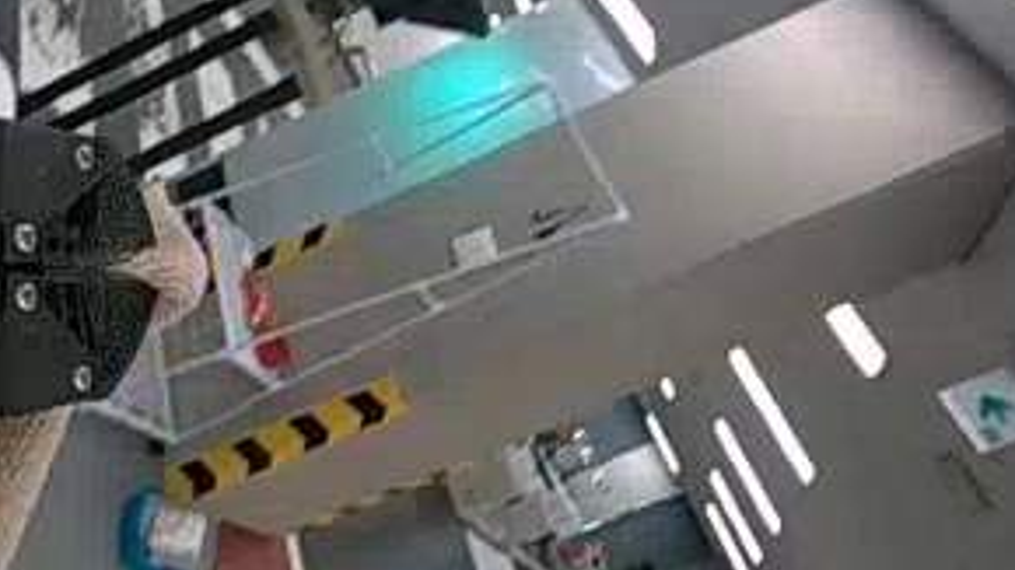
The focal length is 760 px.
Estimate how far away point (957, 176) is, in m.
2.102
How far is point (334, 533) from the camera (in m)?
3.622
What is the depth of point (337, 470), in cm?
253.7
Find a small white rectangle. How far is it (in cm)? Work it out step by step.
Location: (992, 407)
Edge pixels: (982, 374), (1009, 442)
Span in pixels = √((1009 − 982)² + (442 − 374)²) = 73 px
Physical span ≈ 23.0 cm
Distance from the camera = focal length × physical span / span in pixels = 760 × 23.0 / 73 = 239.5 cm
